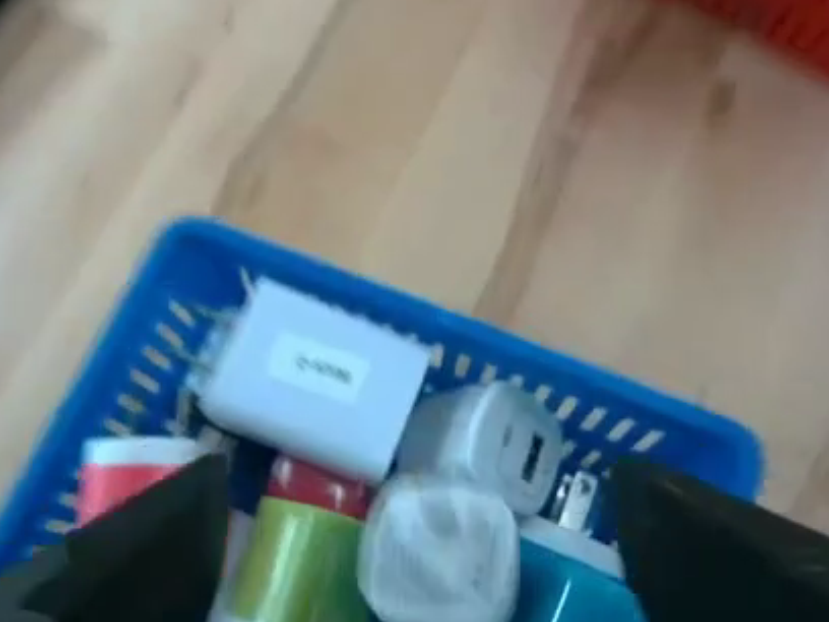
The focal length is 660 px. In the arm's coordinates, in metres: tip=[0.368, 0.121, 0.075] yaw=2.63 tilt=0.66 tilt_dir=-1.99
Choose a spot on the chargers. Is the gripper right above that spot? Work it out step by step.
Chargers: pixel (315, 368)
Going straight down, the gripper lands at: (422, 499)
Gap right in the picture: about -0.025 m
Gap up in the picture: about 0.032 m
Picture right, in the arm's axes = (cos(yaw), sin(yaw)) = (cos(2.63), sin(2.63)) = (-0.872, 0.490)
Picture up, in the arm's axes = (-sin(yaw), cos(yaw)) = (-0.490, -0.872)
Move = gap right * picture right + gap up * picture up = -0.025 * (-0.872, 0.490) + 0.032 * (-0.490, -0.872) = (0.006, -0.040) m
Target = tip + move = (0.368, 0.121) + (0.006, -0.040) = (0.374, 0.081) m
Distance to move = sqrt(0.006^2 + (-0.040)^2) = 0.040 m
Lined up (within 0.02 m)? 0.040 >= 0.02, so no
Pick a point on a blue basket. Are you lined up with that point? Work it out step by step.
Blue basket: pixel (124, 368)
Going straight down, the gripper lands at: (422, 499)
Gap right in the picture: about -0.075 m
Gap up in the picture: about 0.036 m
Picture right, in the arm's axes = (cos(yaw), sin(yaw)) = (cos(2.63), sin(2.63)) = (-0.872, 0.490)
Picture up, in the arm's axes = (-sin(yaw), cos(yaw)) = (-0.490, -0.872)
Move = gap right * picture right + gap up * picture up = -0.075 * (-0.872, 0.490) + 0.036 * (-0.490, -0.872) = (0.048, -0.068) m
Target = tip + move = (0.368, 0.121) + (0.048, -0.068) = (0.416, 0.053) m
Distance to move = sqrt(0.048^2 + (-0.068)^2) = 0.083 m
Lined up (within 0.02 m)? 0.083 >= 0.02, so no
